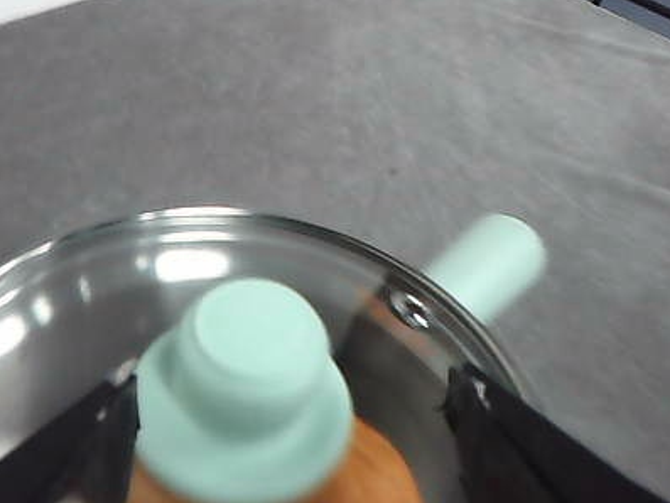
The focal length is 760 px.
Please verify whether the lens is less than 71 centimeters from the spot at (x=12, y=91). Write 1 for yes and 0 for no.
=> 1
depth from camera for the spot at (x=275, y=7)
Tell me briefly.
=> Maybe 63.2 centimeters.
quick check: the spot at (x=151, y=321) or the spot at (x=309, y=461) closer to cam? Answer in a sentence.
=> The spot at (x=309, y=461) is closer to the camera.
please estimate depth for the spot at (x=397, y=378)
Tell me briefly.
=> Maybe 21.5 centimeters.
